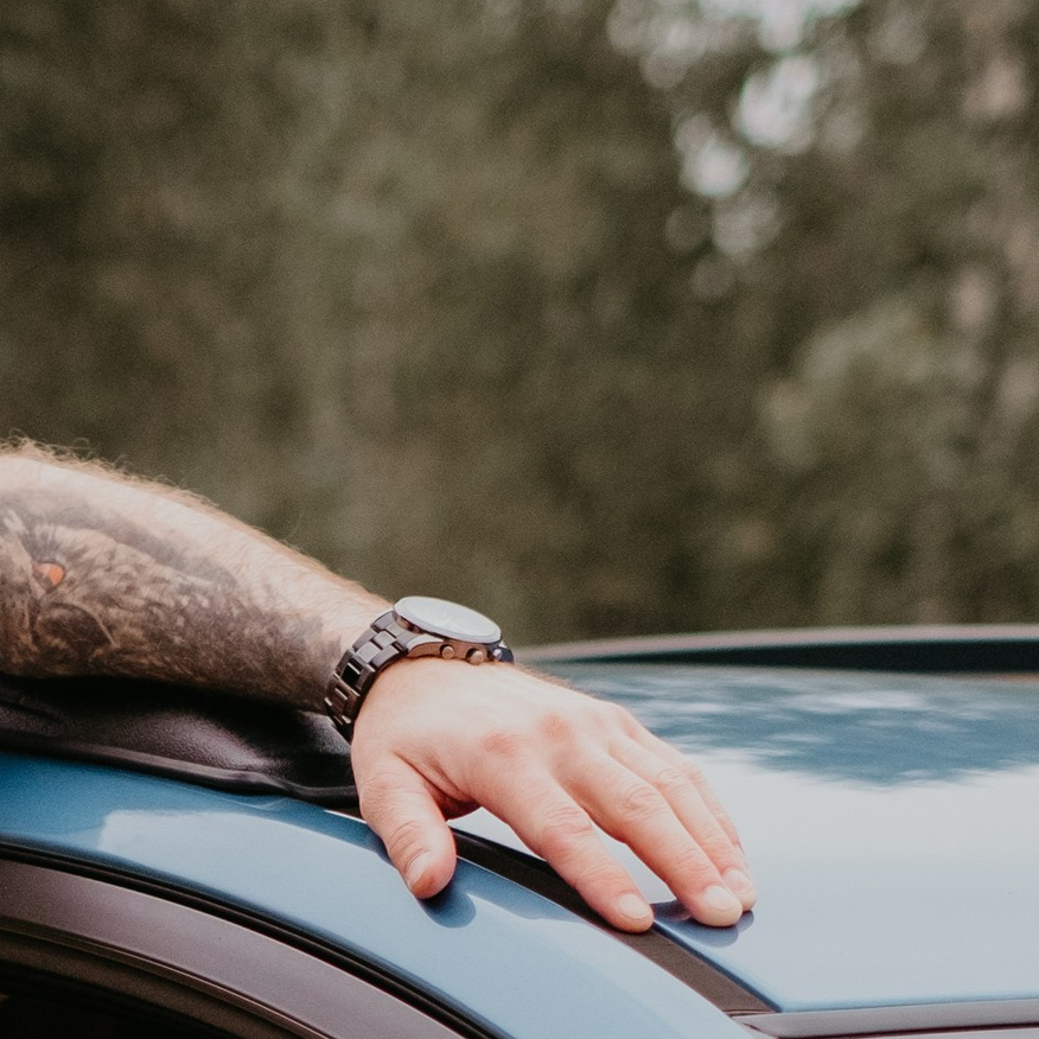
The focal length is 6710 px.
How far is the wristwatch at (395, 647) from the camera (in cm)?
240.0
